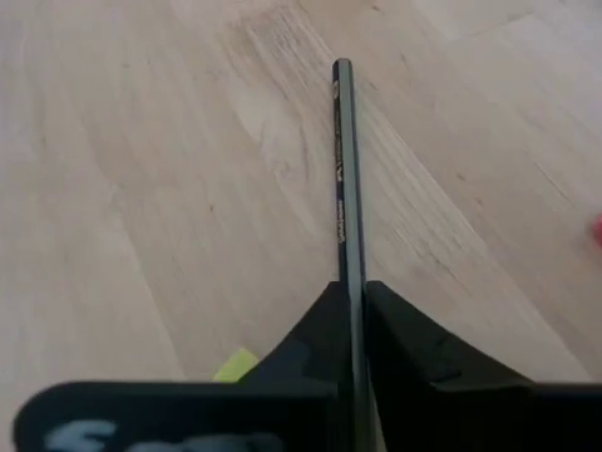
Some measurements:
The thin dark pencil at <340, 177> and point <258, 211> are 27 millimeters apart.
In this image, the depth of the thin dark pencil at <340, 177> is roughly 125 millimeters.
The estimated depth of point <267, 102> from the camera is 140 millimeters.
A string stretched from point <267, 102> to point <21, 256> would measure 87 millimeters.
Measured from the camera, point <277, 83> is 144 millimeters away.
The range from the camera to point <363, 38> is 156 millimeters.
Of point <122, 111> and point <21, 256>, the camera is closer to point <21, 256>.
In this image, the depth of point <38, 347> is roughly 102 millimeters.
